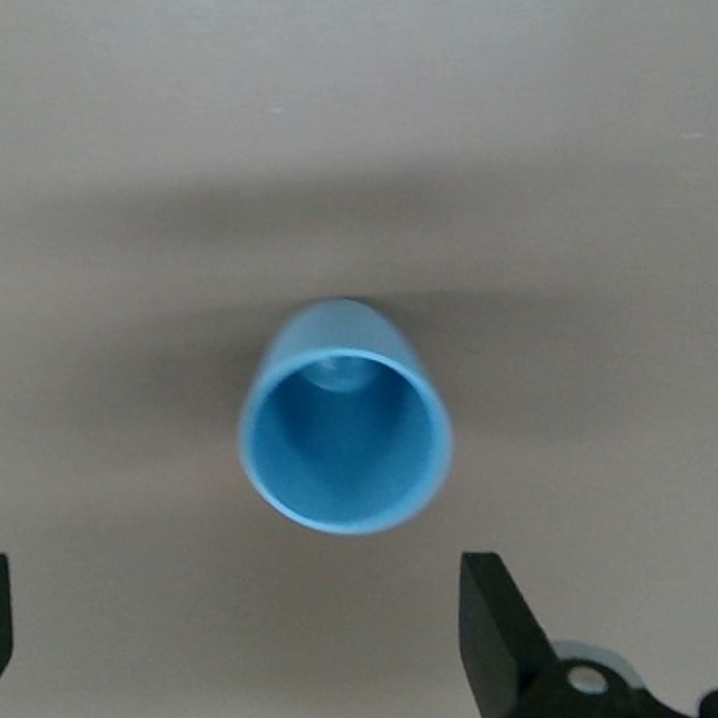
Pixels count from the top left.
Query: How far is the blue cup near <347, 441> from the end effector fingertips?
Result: It measures 0.210 m.
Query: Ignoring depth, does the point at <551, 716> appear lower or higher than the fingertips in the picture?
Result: The point at <551, 716> is lower in the picture.
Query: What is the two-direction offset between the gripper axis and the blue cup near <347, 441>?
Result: Move 0.040 m right and 0.033 m down.
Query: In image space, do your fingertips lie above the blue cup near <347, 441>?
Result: No.
